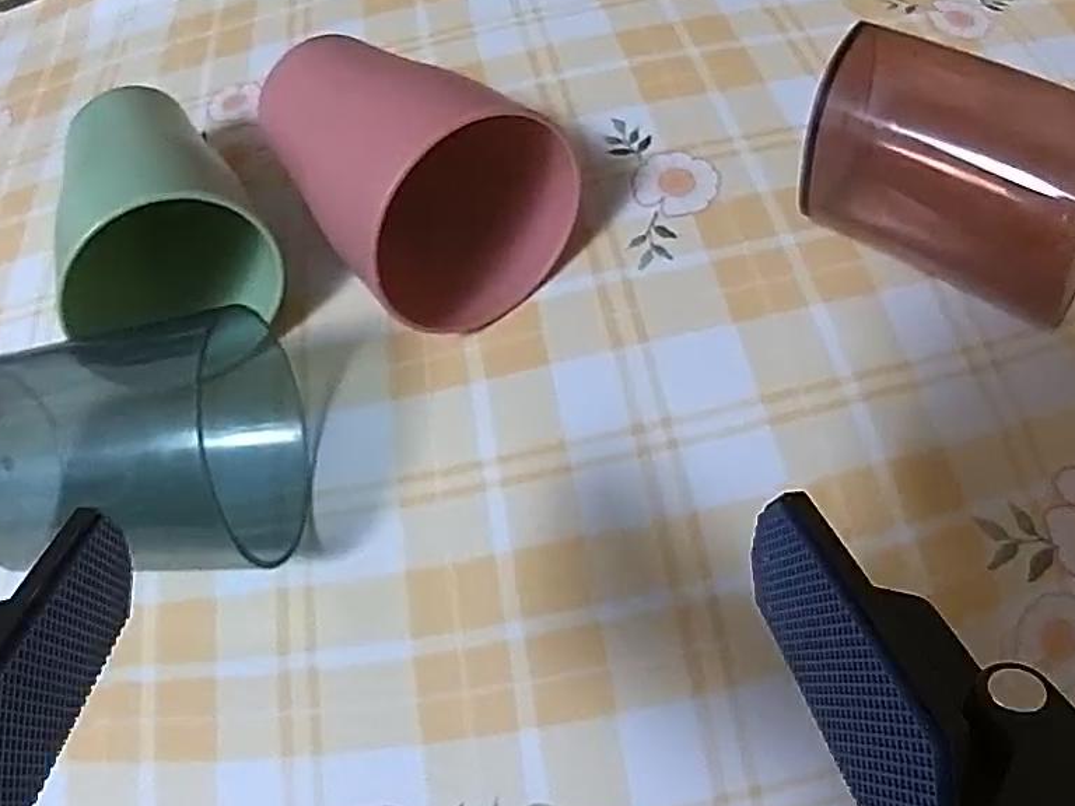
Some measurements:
the pink cup at (490, 168) width, estimated (millimeters) ... 62
sensor-to-green cup at (156, 231) distance (millimeters) ... 303
the pink cup at (490, 168)–the green cup at (156, 231) distance (millimeters) ... 123
